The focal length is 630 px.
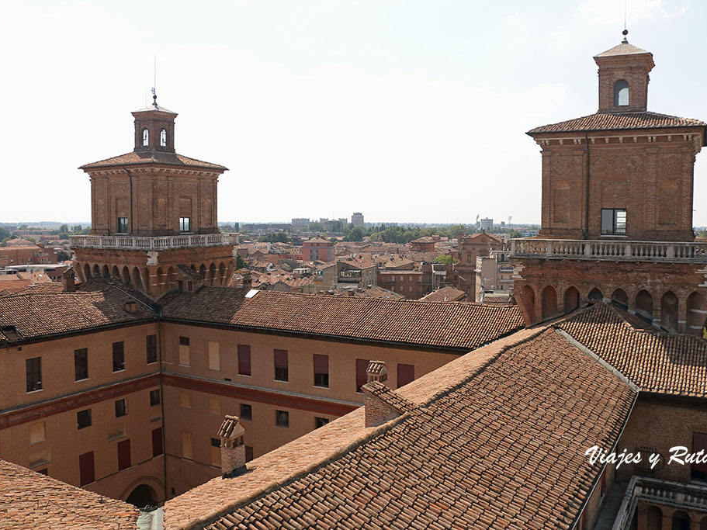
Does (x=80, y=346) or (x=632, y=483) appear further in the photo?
(x=80, y=346)

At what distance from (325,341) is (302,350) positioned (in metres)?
1.33

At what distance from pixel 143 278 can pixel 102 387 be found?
5961 millimetres

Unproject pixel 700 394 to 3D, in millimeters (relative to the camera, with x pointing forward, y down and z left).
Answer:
(15905, 3315, -8870)

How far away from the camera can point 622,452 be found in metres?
17.8

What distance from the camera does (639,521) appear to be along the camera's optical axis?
1753 cm

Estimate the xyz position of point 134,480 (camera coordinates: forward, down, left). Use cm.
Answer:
(2865, 978, 991)

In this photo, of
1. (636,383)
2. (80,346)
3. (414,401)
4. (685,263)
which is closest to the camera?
(414,401)

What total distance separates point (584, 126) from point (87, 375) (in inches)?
890

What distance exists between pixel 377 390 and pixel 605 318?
1096cm

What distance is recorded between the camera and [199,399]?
1149 inches

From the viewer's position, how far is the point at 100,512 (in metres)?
10.7

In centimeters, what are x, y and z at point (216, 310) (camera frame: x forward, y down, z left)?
(2880, 209, 627)

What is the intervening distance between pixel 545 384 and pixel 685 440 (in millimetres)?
5157

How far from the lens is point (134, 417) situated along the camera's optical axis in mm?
28950

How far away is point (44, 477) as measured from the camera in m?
14.1

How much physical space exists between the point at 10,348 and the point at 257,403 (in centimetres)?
990

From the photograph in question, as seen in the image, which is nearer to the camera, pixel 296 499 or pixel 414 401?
pixel 296 499

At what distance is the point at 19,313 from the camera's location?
25369mm

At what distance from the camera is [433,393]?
13.8m

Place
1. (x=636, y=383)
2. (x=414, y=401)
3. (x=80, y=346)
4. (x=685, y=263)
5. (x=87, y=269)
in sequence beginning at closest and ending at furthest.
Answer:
(x=414, y=401)
(x=636, y=383)
(x=685, y=263)
(x=80, y=346)
(x=87, y=269)

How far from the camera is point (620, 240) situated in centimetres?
2308

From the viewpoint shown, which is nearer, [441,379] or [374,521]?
[374,521]
